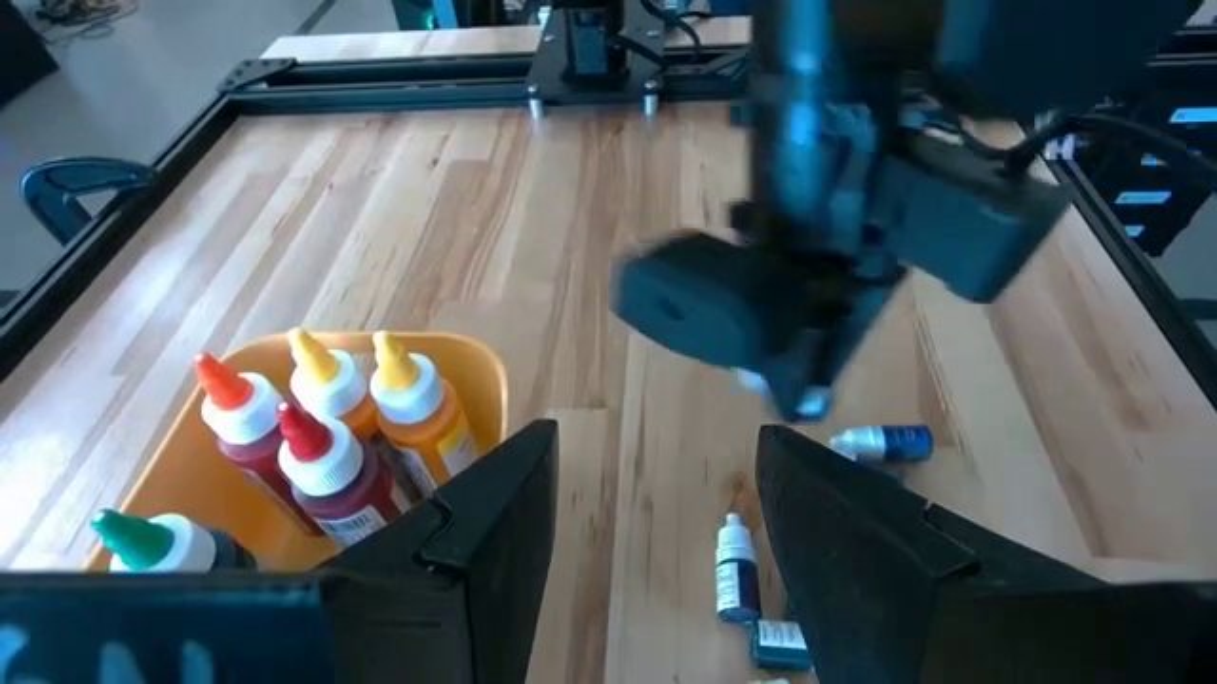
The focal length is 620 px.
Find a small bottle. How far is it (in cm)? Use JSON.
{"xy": [158, 544], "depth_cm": 20.0}
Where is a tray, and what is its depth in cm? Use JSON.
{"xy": [193, 485], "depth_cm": 26.9}
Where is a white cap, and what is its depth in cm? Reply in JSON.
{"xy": [242, 424], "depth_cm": 24.5}
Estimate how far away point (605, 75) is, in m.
0.567
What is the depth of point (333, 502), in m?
0.238
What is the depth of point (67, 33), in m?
3.094
